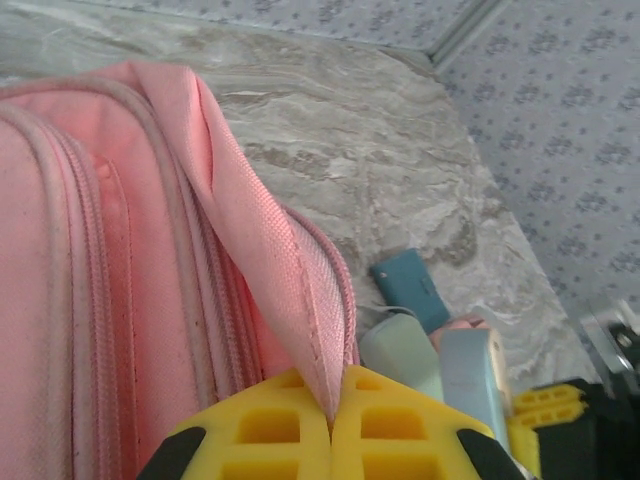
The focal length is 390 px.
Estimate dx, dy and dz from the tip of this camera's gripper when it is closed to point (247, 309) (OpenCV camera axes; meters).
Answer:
(-0.023, -0.016, 0.016)

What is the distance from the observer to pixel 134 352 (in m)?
0.111

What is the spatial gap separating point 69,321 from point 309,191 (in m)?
0.404

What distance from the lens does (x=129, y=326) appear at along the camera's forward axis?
0.112 m

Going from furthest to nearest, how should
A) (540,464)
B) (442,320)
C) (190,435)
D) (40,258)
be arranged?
1. (442,320)
2. (540,464)
3. (40,258)
4. (190,435)

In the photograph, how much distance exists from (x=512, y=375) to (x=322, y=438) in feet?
1.909

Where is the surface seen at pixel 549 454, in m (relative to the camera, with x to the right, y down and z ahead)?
(0.150, 0.143, 0.259)

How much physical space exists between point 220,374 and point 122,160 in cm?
7.6

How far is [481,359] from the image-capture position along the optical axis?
25.8 centimetres

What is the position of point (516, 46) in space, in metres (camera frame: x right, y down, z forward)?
(0.359, -0.364, 0.728)

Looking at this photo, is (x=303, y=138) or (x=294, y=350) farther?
(x=303, y=138)

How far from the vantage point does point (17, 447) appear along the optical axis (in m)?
0.094

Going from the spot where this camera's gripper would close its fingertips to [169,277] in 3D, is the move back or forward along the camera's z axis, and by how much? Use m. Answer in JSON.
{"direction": "forward", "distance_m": 0.021}

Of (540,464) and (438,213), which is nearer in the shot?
(540,464)

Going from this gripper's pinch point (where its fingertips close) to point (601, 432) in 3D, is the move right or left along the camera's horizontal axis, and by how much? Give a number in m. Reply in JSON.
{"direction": "right", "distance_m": 0.173}

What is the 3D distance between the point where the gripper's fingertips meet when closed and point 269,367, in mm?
18

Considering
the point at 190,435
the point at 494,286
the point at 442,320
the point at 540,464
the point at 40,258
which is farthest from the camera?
the point at 494,286

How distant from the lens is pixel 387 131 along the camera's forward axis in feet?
2.070

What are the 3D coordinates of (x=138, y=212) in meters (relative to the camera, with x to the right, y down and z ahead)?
(-0.058, -0.009, 0.121)

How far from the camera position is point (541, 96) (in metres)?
0.711

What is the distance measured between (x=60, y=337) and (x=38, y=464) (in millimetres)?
30

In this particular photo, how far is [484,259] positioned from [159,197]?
0.591 meters

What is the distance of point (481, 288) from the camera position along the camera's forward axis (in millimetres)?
592

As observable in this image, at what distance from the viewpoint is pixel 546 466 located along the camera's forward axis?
0.856ft

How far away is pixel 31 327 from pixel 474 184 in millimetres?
694

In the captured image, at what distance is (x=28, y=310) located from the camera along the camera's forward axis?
105 mm

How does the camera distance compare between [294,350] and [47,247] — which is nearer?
[294,350]
